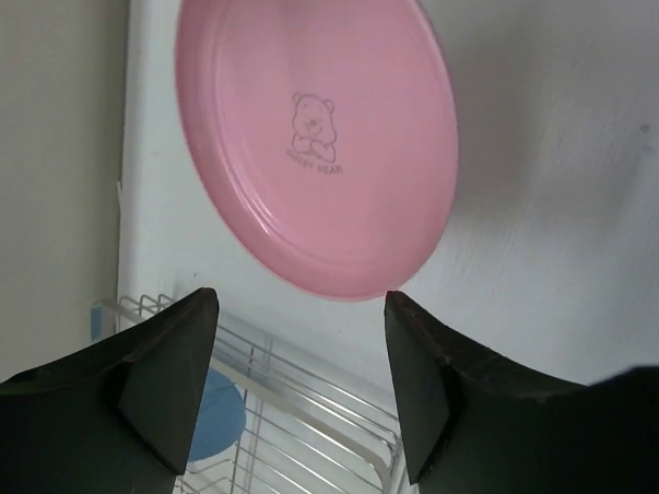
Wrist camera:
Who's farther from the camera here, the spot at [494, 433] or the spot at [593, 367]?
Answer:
The spot at [593, 367] is more distant.
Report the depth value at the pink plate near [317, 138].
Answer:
Depth: 245 millimetres.
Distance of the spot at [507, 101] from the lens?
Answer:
Roughly 347 millimetres.
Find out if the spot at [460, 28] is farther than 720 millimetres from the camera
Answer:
no
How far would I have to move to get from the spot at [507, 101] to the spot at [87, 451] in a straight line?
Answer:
Somewhere around 365 millimetres.
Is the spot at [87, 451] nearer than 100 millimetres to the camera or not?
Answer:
yes
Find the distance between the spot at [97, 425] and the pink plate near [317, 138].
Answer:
It comes to 201 millimetres.
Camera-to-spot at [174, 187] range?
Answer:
Looks like 563 millimetres.
